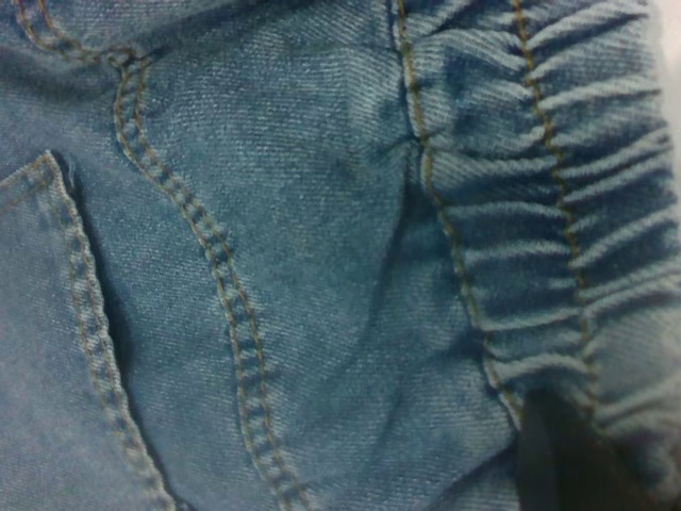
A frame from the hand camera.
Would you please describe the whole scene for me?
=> This is a close view of a blue denim garment that fills most of the picture, with lines of yellowish-brown stitching. Its right side is gathered into ridges, and a patch-like panel with a stitched edge is at the left. A dark, blurred shape is in front of the fabric at the lower right.
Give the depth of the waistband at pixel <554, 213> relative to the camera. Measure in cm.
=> 11.8
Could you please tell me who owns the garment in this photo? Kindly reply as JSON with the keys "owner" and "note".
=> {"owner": null, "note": "The photo can't show who owns the garment."}
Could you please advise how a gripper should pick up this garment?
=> Pinch a raised fold of the fabric gently but firmly, and lift slowly so it doesn't slip or pull at the stitching.
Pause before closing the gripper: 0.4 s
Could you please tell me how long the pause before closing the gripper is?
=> The pause before closing the gripper is 0.4 s.
